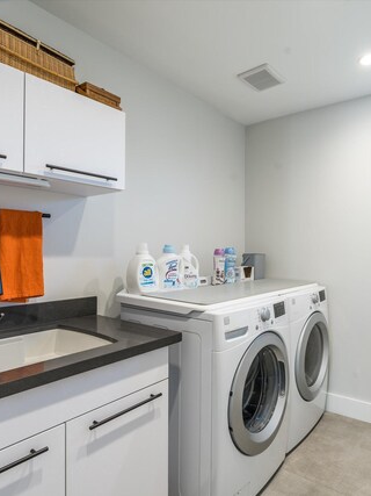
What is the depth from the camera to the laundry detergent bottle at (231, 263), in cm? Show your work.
Edge pixels: (230, 247), (230, 283)
True size across the line of sight ≈ 26.2 cm
Size in pixels = 283 - 247 = 36 px
Focal length ≈ 330 px
Depth = focal length * true size / size in pixels = 330 * 26.2 / 36 = 240.2 cm
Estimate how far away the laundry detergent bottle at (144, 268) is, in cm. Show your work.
Edge pixels: (142, 243), (142, 292)
True size across the line of sight ≈ 27.8 cm
Size in pixels = 292 - 243 = 49 px
Depth = focal length * true size / size in pixels = 330 * 27.8 / 49 = 187.2 cm
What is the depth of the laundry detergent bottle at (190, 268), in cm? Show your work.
Edge pixels: (187, 245), (190, 287)
True size across the line of sight ≈ 27.0 cm
Size in pixels = sqrt((190 - 187)^2 + (287 - 245)^2) = 42 px
Depth = focal length * true size / size in pixels = 330 * 27.0 / 42 = 212.1 cm
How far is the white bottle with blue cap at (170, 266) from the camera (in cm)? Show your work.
Edge pixels: (167, 244), (170, 288)
True size across the line of sight ≈ 26.4 cm
Size in pixels = sqrt((170 - 167)^2 + (288 - 244)^2) = 44 px
Depth = focal length * true size / size in pixels = 330 * 26.4 / 44 = 198.0 cm
